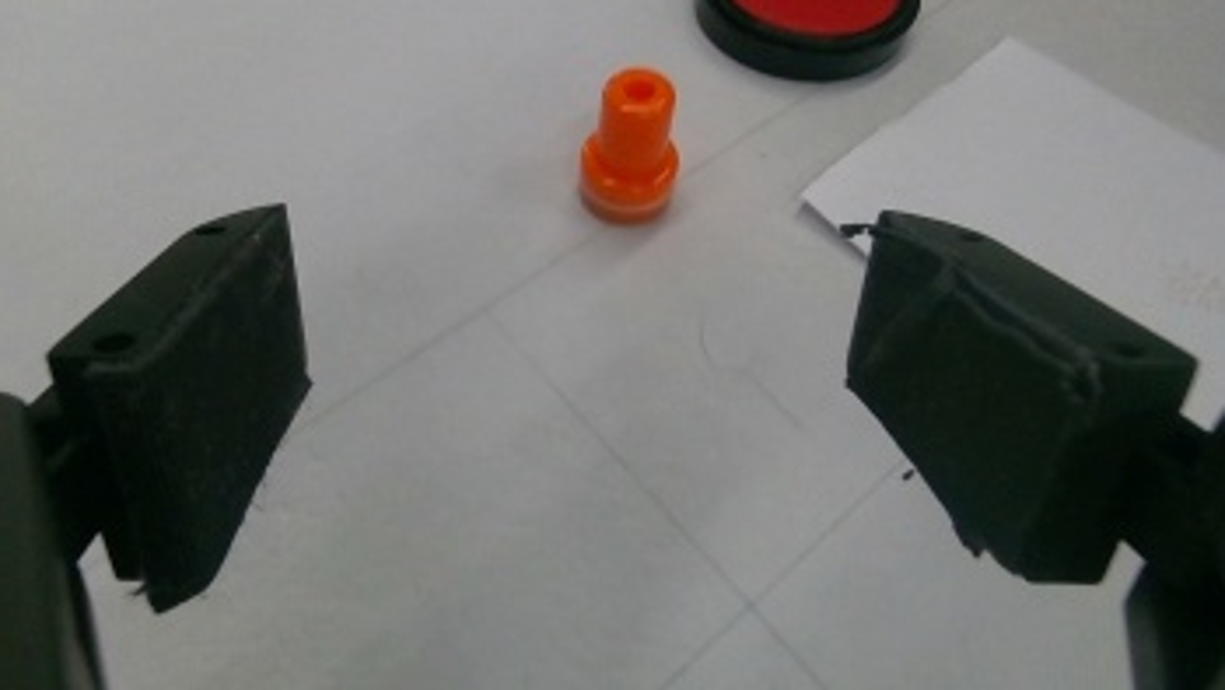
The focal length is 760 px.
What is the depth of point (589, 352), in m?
0.184
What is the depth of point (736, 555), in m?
0.159
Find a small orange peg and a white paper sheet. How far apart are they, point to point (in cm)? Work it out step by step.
Small orange peg: pixel (628, 148), depth ≈ 18.6 cm
White paper sheet: pixel (1065, 152), depth ≈ 21.5 cm
Gap in the image plane ≈ 12.9 cm
Depth gap = 21.5 - 18.6 = 2.9 cm
Total distance = √(gap in the image plane² + depth gap²) = √(12.9² + 2.9²) = 13.2 cm
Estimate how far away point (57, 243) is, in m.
0.203
